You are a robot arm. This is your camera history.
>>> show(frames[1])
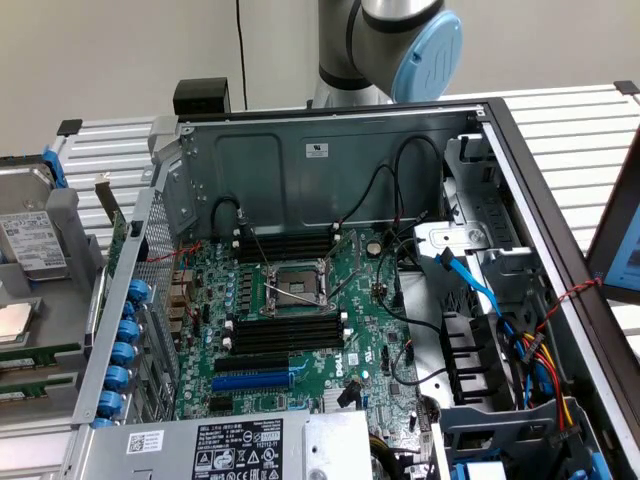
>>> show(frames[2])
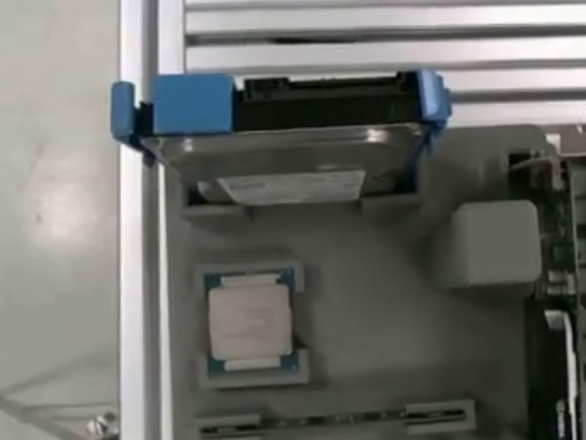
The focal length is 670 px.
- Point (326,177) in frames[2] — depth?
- 11.3 in
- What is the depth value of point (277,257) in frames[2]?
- 14.7 in
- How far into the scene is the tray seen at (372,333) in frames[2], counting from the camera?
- 14.4 in
